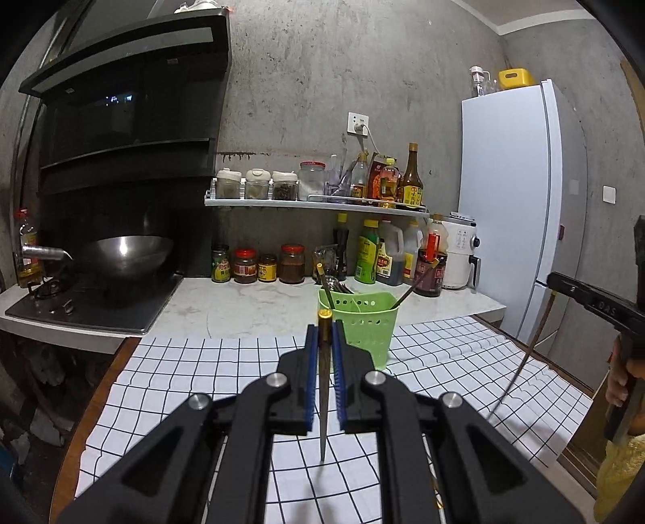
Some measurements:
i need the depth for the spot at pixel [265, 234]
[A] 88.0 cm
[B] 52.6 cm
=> [A]
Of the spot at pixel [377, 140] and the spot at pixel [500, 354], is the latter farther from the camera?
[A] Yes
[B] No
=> [B]
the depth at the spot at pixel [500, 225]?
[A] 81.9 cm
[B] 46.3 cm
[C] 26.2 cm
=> [A]
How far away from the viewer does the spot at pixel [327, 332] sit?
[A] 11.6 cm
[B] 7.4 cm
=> [A]
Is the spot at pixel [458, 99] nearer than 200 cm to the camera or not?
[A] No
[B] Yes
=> [B]
